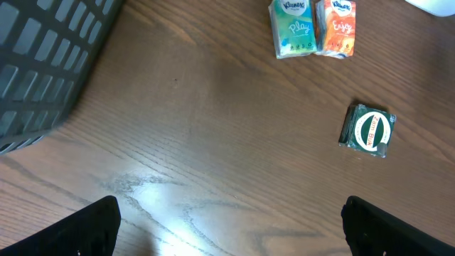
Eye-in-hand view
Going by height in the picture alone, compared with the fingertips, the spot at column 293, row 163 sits higher.
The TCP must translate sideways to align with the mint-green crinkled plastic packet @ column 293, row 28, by 83 mm to the right.
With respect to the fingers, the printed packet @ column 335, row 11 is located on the right.
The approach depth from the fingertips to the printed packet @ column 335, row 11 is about 269 mm.
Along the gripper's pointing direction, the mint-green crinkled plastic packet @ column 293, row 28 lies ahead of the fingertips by 255 mm.
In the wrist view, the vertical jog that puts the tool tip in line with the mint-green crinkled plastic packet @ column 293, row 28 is 57 mm up.
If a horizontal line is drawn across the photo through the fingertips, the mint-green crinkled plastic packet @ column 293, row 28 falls above it.
